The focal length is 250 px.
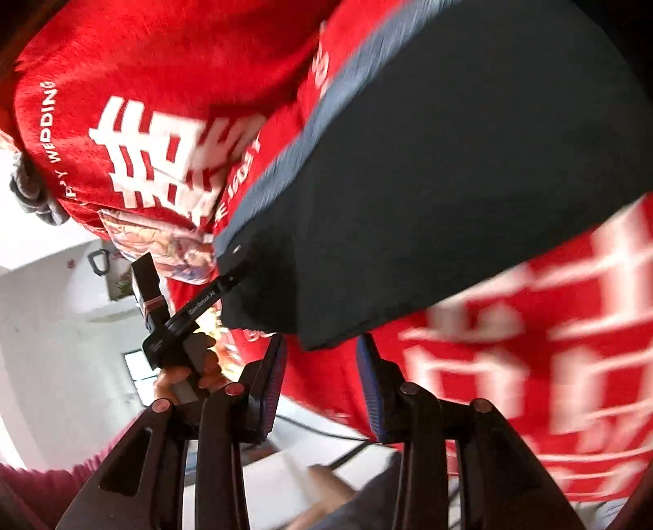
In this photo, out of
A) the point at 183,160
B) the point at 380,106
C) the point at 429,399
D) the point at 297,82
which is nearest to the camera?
the point at 429,399

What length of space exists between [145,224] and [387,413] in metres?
0.672

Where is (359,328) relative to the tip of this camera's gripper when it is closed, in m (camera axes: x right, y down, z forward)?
(0.030, 0.004, 0.067)

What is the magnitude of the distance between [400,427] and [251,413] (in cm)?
4.7

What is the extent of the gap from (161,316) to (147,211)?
46.0 cm

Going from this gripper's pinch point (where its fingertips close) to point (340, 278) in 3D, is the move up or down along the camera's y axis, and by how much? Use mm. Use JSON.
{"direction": "up", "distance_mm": 36}

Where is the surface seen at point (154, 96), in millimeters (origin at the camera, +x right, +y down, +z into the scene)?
(-223, -244, 214)

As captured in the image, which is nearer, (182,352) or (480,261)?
(480,261)

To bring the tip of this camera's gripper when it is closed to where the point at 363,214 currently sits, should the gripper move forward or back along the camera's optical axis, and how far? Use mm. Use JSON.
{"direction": "forward", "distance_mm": 43}

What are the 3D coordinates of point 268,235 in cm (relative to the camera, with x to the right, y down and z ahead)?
(-6.6, -5.4, 31.5)

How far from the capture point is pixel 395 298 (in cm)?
16.1

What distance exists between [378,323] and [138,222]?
2.053 feet

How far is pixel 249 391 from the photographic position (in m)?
0.080

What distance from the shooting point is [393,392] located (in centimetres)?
7.8

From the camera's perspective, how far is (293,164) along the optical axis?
9.95 inches

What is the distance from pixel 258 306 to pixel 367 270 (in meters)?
0.246

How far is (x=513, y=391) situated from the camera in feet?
0.317

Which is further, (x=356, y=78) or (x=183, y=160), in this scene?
(x=183, y=160)

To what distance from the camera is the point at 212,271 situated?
0.697 m

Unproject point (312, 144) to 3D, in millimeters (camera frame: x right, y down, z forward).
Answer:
(-7, -126, 215)

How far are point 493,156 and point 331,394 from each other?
301 millimetres

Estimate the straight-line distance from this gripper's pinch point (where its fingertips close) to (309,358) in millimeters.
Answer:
198

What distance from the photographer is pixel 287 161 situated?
258 millimetres

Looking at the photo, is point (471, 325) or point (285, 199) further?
point (285, 199)

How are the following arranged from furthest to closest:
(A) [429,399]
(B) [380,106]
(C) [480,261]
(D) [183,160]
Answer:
1. (D) [183,160]
2. (B) [380,106]
3. (C) [480,261]
4. (A) [429,399]

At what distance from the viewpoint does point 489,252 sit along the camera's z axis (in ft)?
0.335

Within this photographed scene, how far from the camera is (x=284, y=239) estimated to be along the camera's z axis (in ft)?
0.959
